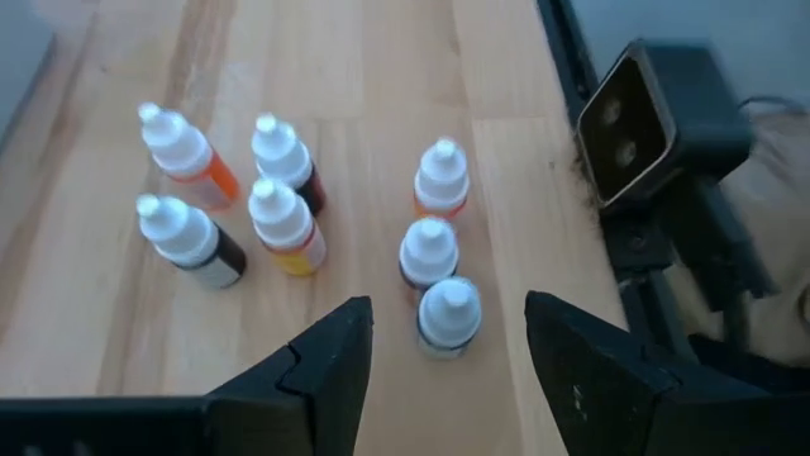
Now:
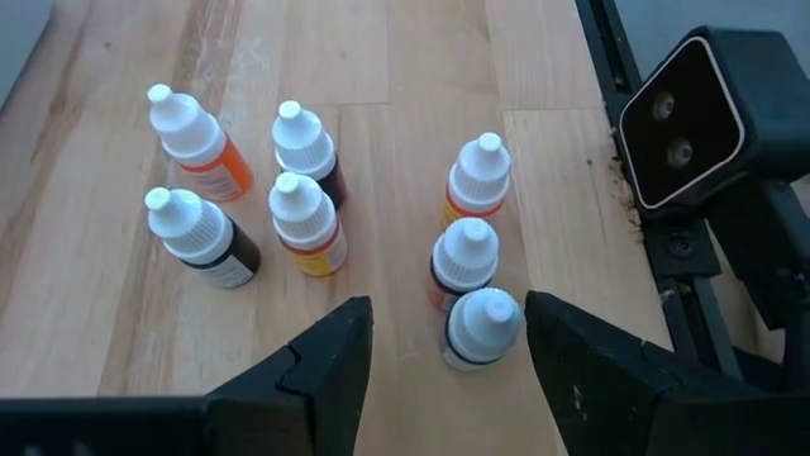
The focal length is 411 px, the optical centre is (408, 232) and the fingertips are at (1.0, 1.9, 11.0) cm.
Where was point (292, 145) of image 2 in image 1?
[271, 155]
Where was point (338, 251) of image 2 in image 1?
[316, 252]
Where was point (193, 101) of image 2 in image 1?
[180, 118]
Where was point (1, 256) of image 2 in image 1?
[8, 263]
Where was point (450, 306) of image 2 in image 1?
[419, 298]
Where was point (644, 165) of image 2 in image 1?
[598, 165]
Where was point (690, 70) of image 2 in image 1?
[629, 81]
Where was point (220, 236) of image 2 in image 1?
[206, 239]
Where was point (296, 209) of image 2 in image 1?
[273, 212]
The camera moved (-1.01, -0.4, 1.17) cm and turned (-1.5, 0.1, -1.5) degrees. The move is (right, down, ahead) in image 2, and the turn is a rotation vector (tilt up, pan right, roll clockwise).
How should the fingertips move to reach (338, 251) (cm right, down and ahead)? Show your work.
Match in image 1: (316, 252)
Lens distortion: small
Without the rotation = (316, 252) rotated by (1.5, -0.1, 1.5) degrees = (315, 239)
Disparity in x = 315 − 338 = -23 px
Pixels from centre = 315 − 408 = -93 px
Depth = (focal length × move right − pixels from centre × move ahead) ÷ disparity = (411 × (-1.01) − (-93) × 1.17) ÷ (-23) = (-415.11 − (-108.81)) ÷ (-23) = -306.3 ÷ (-23) = 13.3 cm
Right of the camera = (x − centre x) × depth ÷ focal length = (338 − 408) × 13.3 ÷ 411 = -2.3 cm
Down from the camera = (y − centre y) × depth ÷ focal length = (251 − 232) × 13.3 ÷ 411 = 0.6 cm
From the fingertips = (right, down, depth) − fingertips = (-2.3, 0.6, 13.3) − (1.0, 1.9, 11.0) = (-3.3, -1.3, 2.3) cm
Would closing now pinch that exact spot? no
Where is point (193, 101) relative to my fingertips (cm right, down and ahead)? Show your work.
Match in image 1: (180, 118)
Lens distortion: small
Without the rotation = (180, 118) rotated by (1.5, -0.1, 1.5) degrees = (180, 100)
Disparity in x = 180 − 193 = -13 px
Pixels from centre = 180 − 408 = -228 px
Depth = (focal length × move right − pixels from centre × move ahead) ÷ disparity = (411 × (-1.01) − (-228) × 1.17) ÷ (-13) = (-415.11 − (-266.76)) ÷ (-13) = -148.35 ÷ (-13) = 11.4 cm
Right of the camera = (x − centre x) × depth ÷ focal length = (193 − 408) × 11.4 ÷ 411 = -6.0 cm
Down from the camera = (y − centre y) × depth ÷ focal length = (101 − 232) × 11.4 ÷ 411 = -3.6 cm
From the fingertips = (right, down, depth) − fingertips = (-6.0, -3.6, 11.4) − (1.0, 1.9, 11.0) = (-7.0, -5.5, 0.4) cm
Would closing now pinch that exact spot? no
